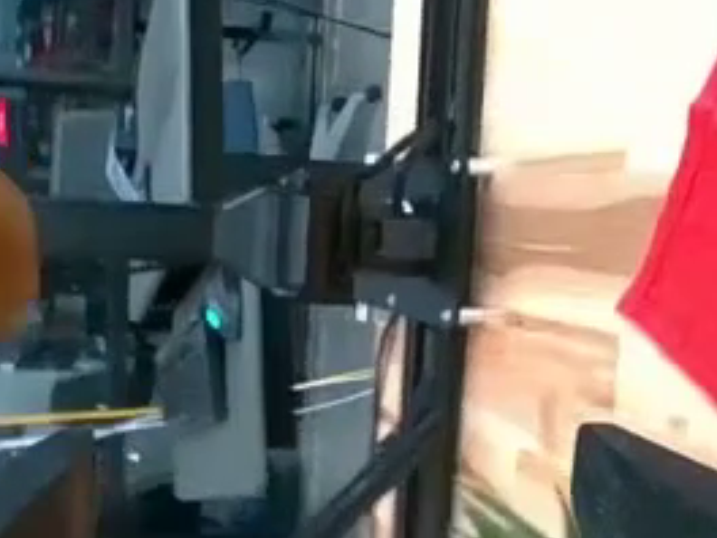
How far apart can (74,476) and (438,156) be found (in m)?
0.592

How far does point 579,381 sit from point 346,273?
0.630ft

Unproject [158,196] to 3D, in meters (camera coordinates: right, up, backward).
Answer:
(-0.294, 0.105, -1.269)

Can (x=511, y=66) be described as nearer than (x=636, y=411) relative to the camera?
No

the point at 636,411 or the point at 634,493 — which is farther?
the point at 636,411

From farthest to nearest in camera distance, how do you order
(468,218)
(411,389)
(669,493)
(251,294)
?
(251,294)
(411,389)
(468,218)
(669,493)

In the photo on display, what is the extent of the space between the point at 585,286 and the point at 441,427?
19.1 cm

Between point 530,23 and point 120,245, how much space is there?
0.304 m

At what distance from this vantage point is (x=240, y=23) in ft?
11.944

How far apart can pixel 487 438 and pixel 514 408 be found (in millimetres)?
41

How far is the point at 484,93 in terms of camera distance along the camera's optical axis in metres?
0.643

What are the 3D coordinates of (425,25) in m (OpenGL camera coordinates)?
(0.049, 0.188, -0.702)

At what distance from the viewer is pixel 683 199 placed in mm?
444

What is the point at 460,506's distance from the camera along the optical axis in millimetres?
658

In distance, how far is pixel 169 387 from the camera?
1447 millimetres

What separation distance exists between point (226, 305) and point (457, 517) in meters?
0.523

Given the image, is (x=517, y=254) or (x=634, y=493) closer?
(x=634, y=493)

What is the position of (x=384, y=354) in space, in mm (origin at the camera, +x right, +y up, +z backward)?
(21, -77, -792)

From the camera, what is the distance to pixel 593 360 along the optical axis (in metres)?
0.512

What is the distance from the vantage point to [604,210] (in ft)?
1.671

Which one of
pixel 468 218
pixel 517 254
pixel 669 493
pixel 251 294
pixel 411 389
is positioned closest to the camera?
pixel 669 493

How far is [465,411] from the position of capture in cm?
65.3

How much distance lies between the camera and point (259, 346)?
3.441 feet
